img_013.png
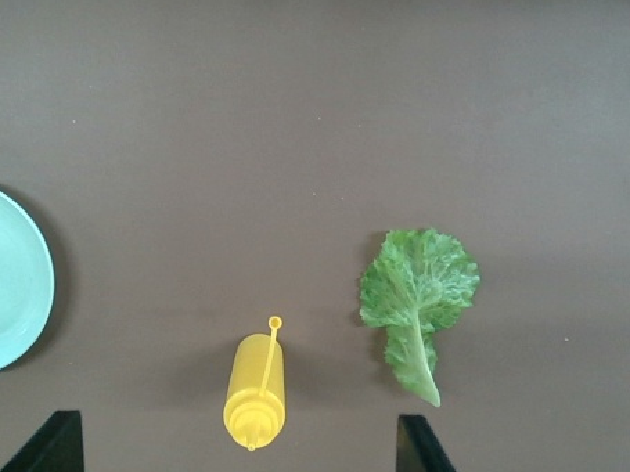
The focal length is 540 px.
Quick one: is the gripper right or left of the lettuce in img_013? left
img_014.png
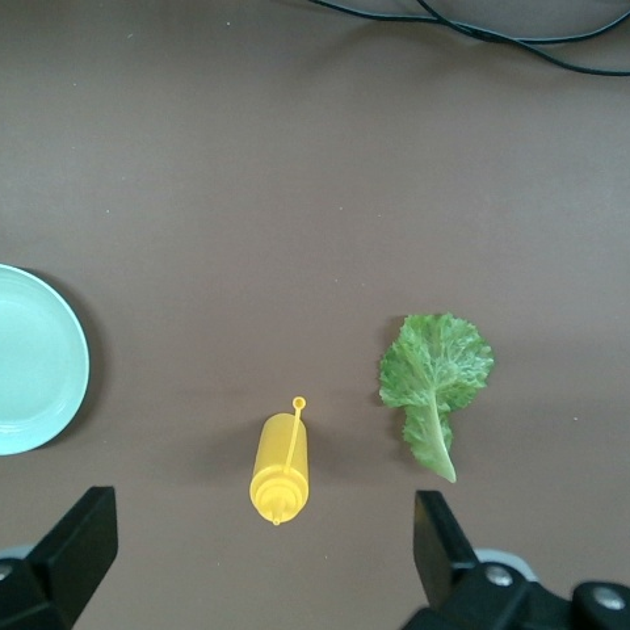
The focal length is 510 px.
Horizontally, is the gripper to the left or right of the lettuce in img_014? left
